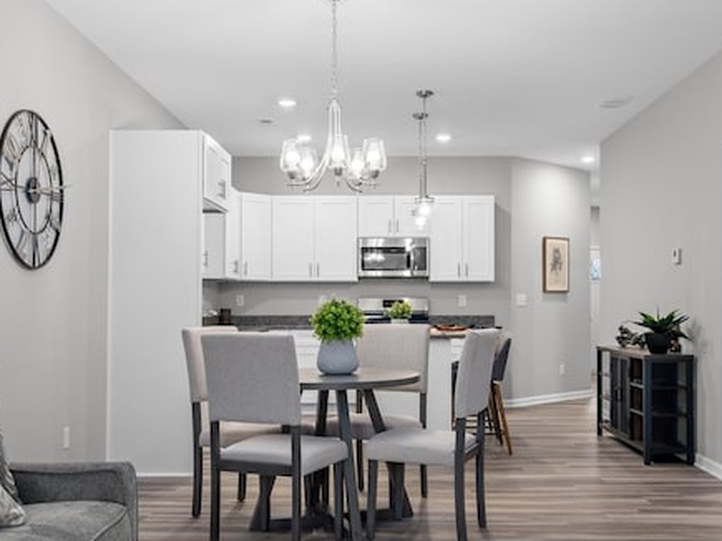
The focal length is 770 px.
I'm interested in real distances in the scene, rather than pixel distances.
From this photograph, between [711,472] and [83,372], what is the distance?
4028 millimetres

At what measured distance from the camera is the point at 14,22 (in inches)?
151

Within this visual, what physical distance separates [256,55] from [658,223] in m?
3.36

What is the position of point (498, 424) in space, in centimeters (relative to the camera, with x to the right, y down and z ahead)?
(106, 118, 587)

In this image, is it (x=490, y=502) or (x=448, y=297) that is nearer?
(x=490, y=502)

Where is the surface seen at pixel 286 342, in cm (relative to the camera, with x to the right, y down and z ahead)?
(-31, 30, 323)

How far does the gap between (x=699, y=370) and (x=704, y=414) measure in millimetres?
295

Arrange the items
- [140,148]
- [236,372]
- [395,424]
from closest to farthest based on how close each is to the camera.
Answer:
[236,372]
[395,424]
[140,148]

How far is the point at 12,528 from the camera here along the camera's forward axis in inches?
80.2

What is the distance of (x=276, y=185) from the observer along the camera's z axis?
329 inches

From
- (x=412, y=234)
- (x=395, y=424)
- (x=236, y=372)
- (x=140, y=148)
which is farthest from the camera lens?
(x=412, y=234)

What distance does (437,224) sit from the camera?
26.3ft

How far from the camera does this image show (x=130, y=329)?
16.4ft

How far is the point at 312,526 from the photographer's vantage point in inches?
145

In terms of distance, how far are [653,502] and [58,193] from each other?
12.2 ft

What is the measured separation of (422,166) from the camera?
27.2ft

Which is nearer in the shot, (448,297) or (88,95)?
(88,95)

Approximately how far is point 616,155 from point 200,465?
5.05 m

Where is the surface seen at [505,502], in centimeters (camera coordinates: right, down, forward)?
(80, 129, 422)

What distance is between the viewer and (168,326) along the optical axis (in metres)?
5.01

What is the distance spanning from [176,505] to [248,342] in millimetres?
1488

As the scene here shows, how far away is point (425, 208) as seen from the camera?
20.7 feet

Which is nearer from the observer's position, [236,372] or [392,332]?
[236,372]
